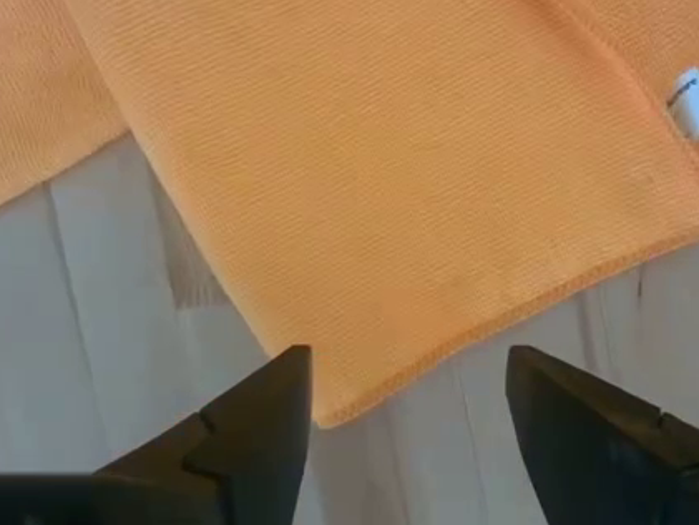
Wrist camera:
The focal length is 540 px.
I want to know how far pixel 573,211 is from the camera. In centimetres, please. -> 19.1 centimetres or so.
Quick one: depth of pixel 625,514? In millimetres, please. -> 66 millimetres or so.
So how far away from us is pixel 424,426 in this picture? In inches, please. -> The depth is 8.4 inches.
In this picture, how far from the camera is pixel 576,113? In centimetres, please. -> Around 18.7 centimetres.
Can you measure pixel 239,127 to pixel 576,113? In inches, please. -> They're about 4.7 inches apart.
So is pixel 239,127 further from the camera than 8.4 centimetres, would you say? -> yes
